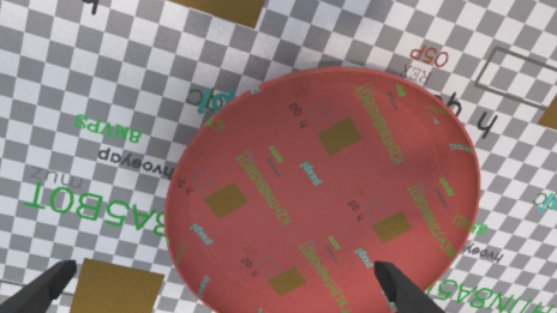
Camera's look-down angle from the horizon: 60°
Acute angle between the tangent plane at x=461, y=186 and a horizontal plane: 55°
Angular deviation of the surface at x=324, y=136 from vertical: 90°
